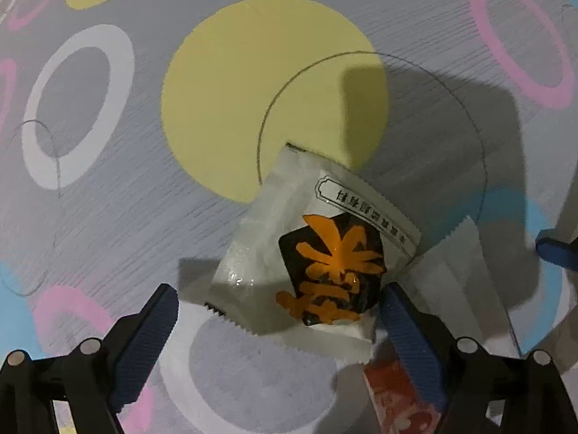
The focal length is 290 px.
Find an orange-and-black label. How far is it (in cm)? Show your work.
Pixel: (305, 264)
Endpoints: (327, 216), (333, 323)
Span in pixels = √((333 - 327)² + (323 - 216)²) = 107 px
Physical span ≈ 4.3 cm
Distance = focal length · physical span / span in pixels = 290 · 4.3 / 107 = 11.7 cm
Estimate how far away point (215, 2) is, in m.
0.133
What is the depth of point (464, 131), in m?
0.118
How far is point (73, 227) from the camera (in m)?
0.133
